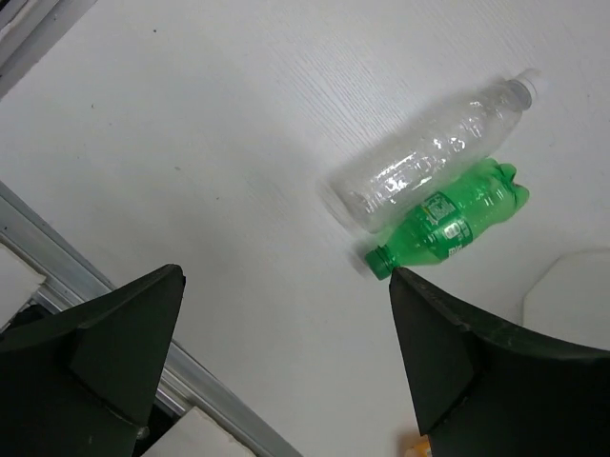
The true length of the green bottle, not its pixel size, is 0.16 metres.
In reality, the green bottle is 0.06 metres wide.
